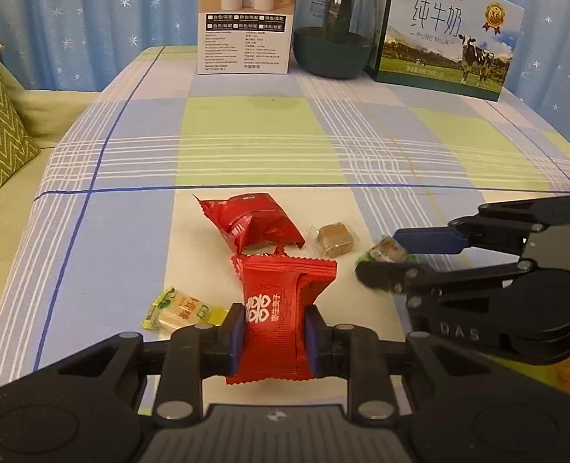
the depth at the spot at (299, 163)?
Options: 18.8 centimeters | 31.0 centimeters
31.0 centimeters
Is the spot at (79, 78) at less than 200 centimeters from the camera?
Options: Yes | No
Yes
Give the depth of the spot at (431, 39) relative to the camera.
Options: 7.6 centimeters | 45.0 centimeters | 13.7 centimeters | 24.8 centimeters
45.0 centimeters
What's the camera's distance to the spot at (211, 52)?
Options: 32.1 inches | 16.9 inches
16.9 inches
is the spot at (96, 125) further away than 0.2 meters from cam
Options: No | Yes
Yes
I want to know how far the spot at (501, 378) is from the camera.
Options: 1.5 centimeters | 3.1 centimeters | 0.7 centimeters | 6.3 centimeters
6.3 centimeters
